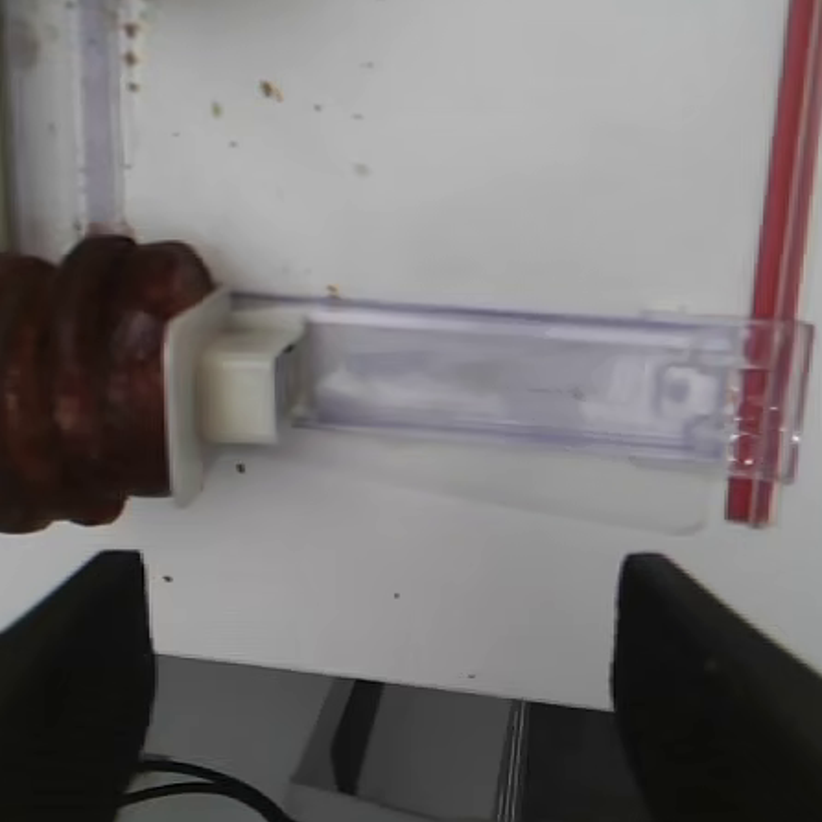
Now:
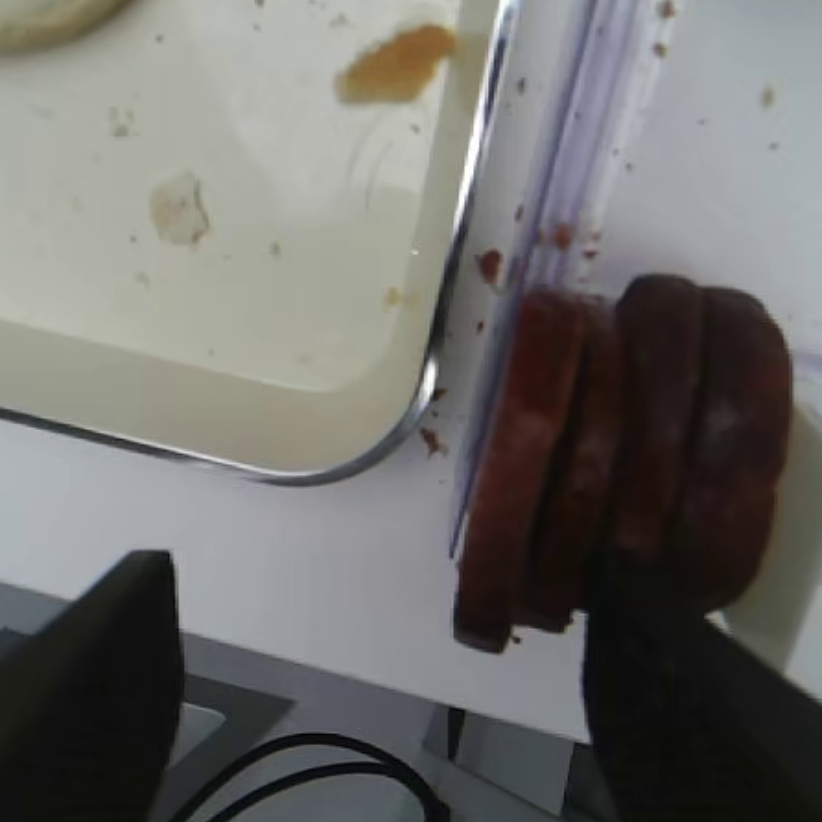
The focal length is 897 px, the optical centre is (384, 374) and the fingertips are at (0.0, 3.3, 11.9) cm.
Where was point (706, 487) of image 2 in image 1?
[121, 373]
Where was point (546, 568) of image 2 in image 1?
[15, 452]
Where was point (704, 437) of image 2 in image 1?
[112, 337]
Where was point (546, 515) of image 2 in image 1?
out of view
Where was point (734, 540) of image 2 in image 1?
[149, 410]
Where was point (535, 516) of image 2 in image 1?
out of view
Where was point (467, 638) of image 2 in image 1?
out of view
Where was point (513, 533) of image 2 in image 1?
out of view
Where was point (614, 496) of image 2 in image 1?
[47, 387]
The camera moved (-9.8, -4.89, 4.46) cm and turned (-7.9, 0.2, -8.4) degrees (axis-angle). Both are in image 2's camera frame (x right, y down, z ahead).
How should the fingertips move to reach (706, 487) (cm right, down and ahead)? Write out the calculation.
In image 1: (121, 373)
Lens distortion: small
Without the rotation = (121, 373) rotated by (7.9, -0.2, 8.4) degrees = (126, 209)
Shift in x = 126 - 706 = -580 px
Pixels from centre = 126 - 384 = -258 px
Depth = (focal length · move right - pixels from centre · move ahead) / shift = (897 · (-9.8) - (-258) · 4.46) / (-580) = (-8790.6 - (-1150.68)) / (-580) = -7639.92 / (-580) = 13.2 cm
Right of the camera = (x - centre x) · depth / focal length = (706 - 384) · 13.2 / 897 = 4.7 cm
Down from the camera = (y - centre y) · depth / focal length = (487 - 374) · 13.2 / 897 = 1.7 cm
Offset = (right, down, depth) - fingertips = (4.7, 1.7, 13.2) - (0.0, 3.3, 11.9) = (4.7, -1.6, 1.3) cm
Between the fingers? no
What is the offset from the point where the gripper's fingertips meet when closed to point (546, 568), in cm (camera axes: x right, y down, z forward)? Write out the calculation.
In image 1: (15, 452)
Lens distortion: small
Without the rotation = (15, 452) rotated by (7.9, -0.2, 8.4) degrees = (12, 273)
Shift in x = 12 - 546 = -534 px
Pixels from centre = 12 - 384 = -372 px
Depth = (focal length · move right - pixels from centre · move ahead) / shift = (897 · (-9.8) - (-372) · 4.46) / (-534) = (-8790.6 - (-1659.12)) / (-534) = -7131.48 / (-534) = 13.4 cm
Right of the camera = (x - centre x) · depth / focal length = (546 - 384) · 13.4 / 897 = 2.4 cm
Down from the camera = (y - centre y) · depth / focal length = (568 - 374) · 13.4 / 897 = 2.9 cm
Offset = (right, down, depth) - fingertips = (2.4, 2.9, 13.4) - (0.0, 3.3, 11.9) = (2.4, -0.4, 1.5) cm
Between the fingers? no
